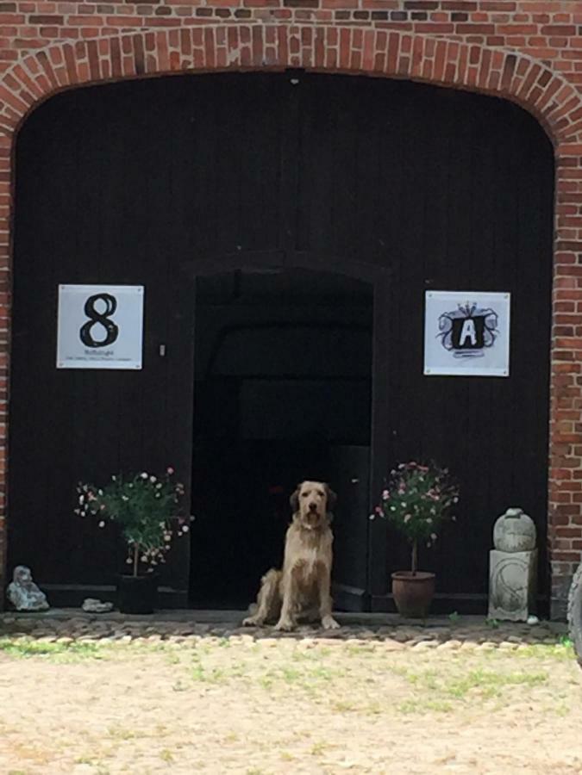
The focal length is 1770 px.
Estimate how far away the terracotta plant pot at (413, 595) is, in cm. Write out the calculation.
Endpoints: (417, 571), (416, 619)
Actual size ≈ 32.2 cm
Apparent size = √((417 − 416)² + (619 − 571)²) = 48 px
Distance = focal length × actual size ÷ apparent size = 1770 × 32.2 ÷ 48 = 1187.4 cm
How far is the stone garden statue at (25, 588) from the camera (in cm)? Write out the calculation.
Endpoints: (16, 566), (44, 611)
Actual size ≈ 35.8 cm
Apparent size = √((44 − 16)² + (611 − 566)²) = 53 px
Distance = focal length × actual size ÷ apparent size = 1770 × 35.8 ÷ 53 = 1195.6 cm
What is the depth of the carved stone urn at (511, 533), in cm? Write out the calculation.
Endpoints: (514, 507), (514, 553)
Actual size ≈ 30.5 cm
Apparent size = 553 − 507 = 46 px
Distance = focal length × actual size ÷ apparent size = 1770 × 30.5 ÷ 46 = 1173.6 cm
